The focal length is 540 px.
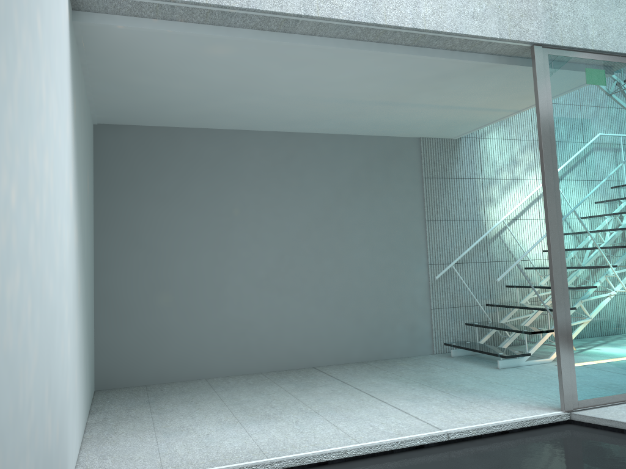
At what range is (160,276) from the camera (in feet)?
13.8

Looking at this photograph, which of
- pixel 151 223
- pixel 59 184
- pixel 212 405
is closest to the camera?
pixel 59 184

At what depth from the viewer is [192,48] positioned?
112 inches

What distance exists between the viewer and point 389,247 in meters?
4.87

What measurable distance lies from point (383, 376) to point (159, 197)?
2.20 metres

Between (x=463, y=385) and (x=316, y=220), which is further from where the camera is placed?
(x=316, y=220)

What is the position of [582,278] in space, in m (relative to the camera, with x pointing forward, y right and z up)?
(3.05, 1.52, -0.35)

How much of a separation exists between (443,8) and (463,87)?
886mm

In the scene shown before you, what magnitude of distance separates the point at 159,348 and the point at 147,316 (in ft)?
0.86

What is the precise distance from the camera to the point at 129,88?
11.2 feet

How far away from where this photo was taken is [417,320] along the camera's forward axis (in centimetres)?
489

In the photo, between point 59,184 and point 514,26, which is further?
point 514,26

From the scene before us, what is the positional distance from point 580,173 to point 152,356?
3.22m

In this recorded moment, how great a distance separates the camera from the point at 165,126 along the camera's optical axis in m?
4.32

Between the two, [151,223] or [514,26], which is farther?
[151,223]

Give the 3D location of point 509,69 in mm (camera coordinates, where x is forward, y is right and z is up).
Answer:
(3358, 1218, 909)

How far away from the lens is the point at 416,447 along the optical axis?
103 inches

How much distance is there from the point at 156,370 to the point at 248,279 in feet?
3.24

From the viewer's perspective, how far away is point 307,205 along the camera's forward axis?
4655 mm

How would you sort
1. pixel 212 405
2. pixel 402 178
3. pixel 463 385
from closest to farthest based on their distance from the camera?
pixel 212 405, pixel 463 385, pixel 402 178

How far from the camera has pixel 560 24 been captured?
124 inches

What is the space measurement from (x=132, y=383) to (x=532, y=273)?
12.5 ft

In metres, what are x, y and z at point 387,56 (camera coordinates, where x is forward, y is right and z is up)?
(3.07, 0.42, 0.90)
